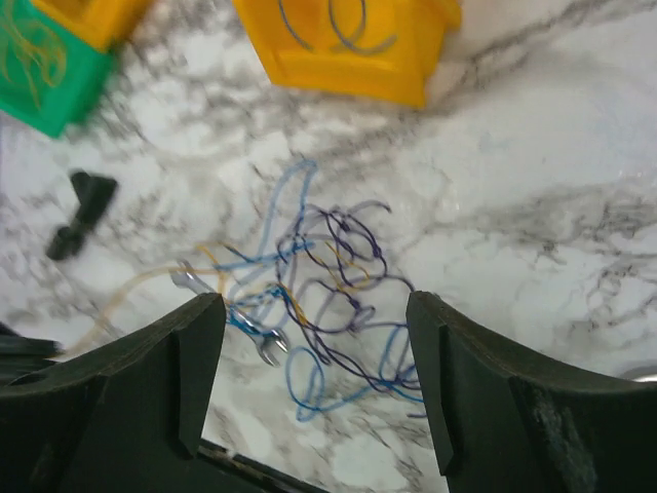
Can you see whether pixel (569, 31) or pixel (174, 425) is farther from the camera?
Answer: Pixel (569, 31) is deeper.
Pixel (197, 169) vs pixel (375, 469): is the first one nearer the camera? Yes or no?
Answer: No.
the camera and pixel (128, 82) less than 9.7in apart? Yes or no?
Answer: No.
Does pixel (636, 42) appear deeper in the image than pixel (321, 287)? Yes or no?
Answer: No.
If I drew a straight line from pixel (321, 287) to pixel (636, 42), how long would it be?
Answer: Somewhere around 9.2in.
